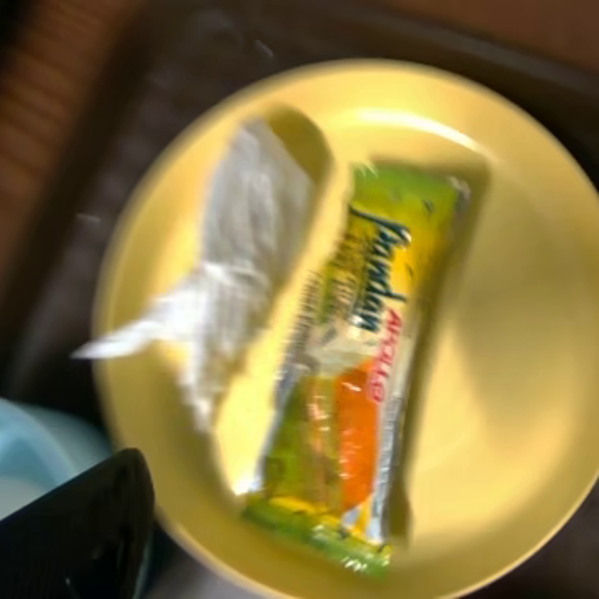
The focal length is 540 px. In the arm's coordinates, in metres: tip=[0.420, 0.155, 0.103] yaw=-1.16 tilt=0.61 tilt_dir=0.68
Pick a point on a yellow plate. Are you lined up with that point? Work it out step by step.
Yellow plate: at (518, 401)
Going straight down, the gripper lands at: (427, 439)
Offset right in the picture ≈ 0.032 m
Offset up in the picture ≈ 0.013 m
Picture right, in the arm's axes = (cos(yaw), sin(yaw)) = (cos(-1.16), sin(-1.16)) = (0.399, -0.917)
Picture up, in the arm's axes = (-sin(yaw), cos(yaw)) = (0.917, 0.399)
Move = offset right · picture right + offset up · picture up = 0.032 · (0.399, -0.917) + 0.013 · (0.917, 0.399) = (0.025, -0.024) m
Target = tip + move = (0.420, 0.155) + (0.025, -0.024) = (0.445, 0.131) m
Length of the move = √(0.025² + (-0.024)²) = 0.035 m
Lined up (within 0.02 m)? 0.035 ≥ 0.02, so no
